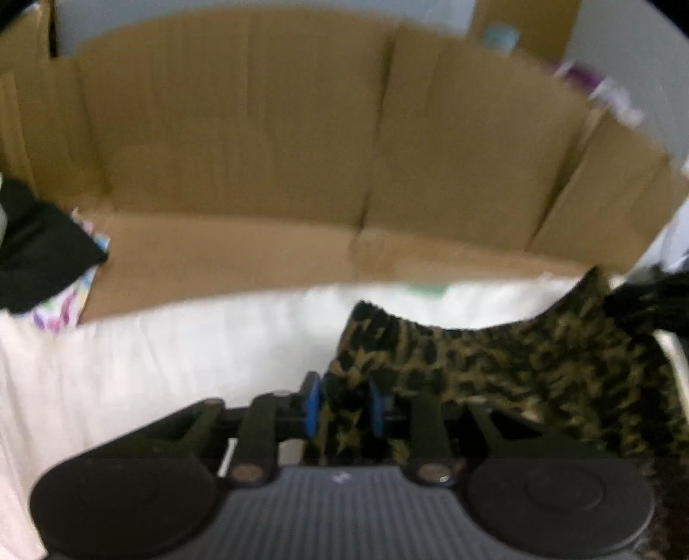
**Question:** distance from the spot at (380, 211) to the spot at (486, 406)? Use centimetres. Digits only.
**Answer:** 28

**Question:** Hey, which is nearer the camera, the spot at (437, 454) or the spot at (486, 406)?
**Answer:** spot at (437, 454)

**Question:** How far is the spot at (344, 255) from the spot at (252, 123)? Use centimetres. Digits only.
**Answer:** 17

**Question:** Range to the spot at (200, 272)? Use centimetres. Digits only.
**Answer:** 29

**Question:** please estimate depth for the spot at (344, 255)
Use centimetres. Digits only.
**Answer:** 33

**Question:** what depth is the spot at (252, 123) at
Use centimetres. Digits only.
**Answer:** 26

